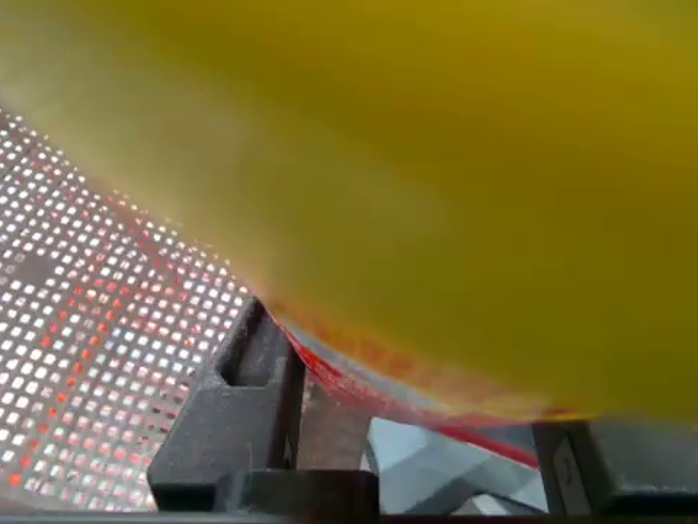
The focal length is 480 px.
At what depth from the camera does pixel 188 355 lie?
1.205 ft

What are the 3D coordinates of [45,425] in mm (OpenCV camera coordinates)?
(-207, 112, 328)

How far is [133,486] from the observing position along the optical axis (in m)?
0.325

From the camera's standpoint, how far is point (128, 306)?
37.0 centimetres

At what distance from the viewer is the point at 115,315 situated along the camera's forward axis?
0.365 metres

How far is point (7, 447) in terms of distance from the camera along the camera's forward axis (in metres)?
0.318

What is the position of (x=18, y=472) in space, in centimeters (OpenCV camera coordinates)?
(-21.7, 13.8, 31.5)

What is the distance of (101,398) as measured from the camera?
342mm

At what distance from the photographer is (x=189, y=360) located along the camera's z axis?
1.201 feet

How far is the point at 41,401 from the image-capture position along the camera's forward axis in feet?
1.095

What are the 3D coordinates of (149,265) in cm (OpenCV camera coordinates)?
(-15.8, 0.3, 38.2)

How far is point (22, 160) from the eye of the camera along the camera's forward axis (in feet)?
1.304

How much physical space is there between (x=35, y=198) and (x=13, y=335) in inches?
4.30

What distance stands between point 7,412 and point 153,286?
12.5 centimetres
